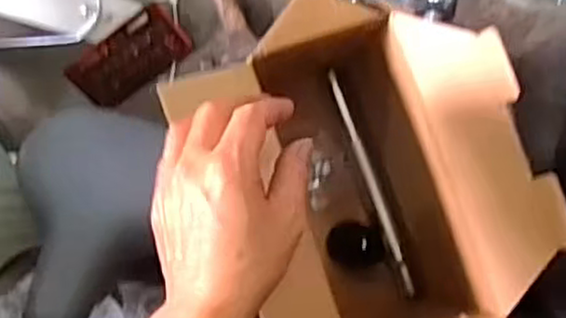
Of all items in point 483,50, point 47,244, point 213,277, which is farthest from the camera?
point 47,244

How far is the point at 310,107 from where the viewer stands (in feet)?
2.531

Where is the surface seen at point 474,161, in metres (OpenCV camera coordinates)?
(0.144, 0.002, 0.550)

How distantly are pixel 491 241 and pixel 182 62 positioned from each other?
397 mm

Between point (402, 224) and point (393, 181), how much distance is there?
0.149ft

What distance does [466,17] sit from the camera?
2.535 ft

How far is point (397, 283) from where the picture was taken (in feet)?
2.459

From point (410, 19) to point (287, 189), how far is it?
0.667ft

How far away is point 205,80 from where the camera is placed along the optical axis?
1.780 feet

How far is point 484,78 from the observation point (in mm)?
528

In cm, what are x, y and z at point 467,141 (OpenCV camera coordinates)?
(13.9, -1.3, 55.0)

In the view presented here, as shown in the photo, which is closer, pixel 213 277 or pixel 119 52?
pixel 213 277

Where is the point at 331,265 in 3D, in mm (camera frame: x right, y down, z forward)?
(51, 110, 746)

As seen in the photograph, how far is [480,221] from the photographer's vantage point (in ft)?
1.843

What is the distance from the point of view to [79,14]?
2.420ft

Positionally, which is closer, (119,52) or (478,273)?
(478,273)

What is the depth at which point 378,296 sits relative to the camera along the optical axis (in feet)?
2.455

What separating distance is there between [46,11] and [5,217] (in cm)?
21.7

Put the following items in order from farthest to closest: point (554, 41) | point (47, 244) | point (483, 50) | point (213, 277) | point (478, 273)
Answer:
point (554, 41)
point (47, 244)
point (478, 273)
point (483, 50)
point (213, 277)

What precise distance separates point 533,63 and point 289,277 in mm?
389

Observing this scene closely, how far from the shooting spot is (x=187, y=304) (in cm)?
40.0

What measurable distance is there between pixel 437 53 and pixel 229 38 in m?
0.286
